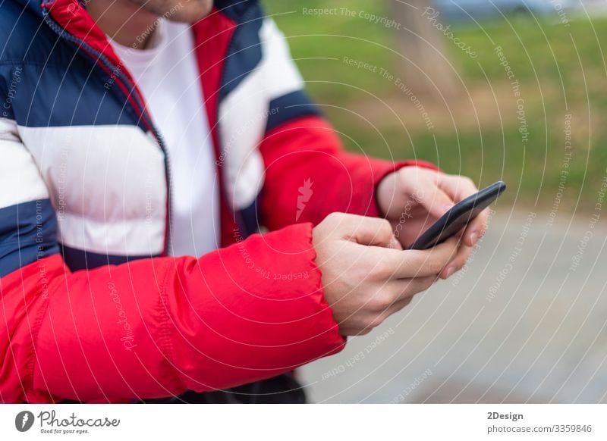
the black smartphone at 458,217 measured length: 0.15 m
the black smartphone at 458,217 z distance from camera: 1.34 m
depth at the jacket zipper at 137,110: 1.44 m
